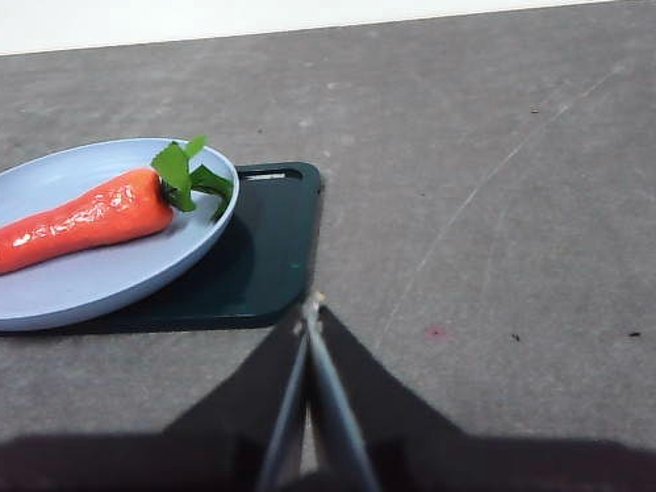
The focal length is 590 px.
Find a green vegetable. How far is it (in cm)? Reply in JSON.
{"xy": [171, 162], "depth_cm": 33.6}
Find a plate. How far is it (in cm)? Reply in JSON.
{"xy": [80, 286], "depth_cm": 33.6}
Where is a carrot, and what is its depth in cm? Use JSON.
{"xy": [130, 207], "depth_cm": 34.6}
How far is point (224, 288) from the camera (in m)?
0.324
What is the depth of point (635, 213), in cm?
34.2
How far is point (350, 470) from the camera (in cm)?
8.5
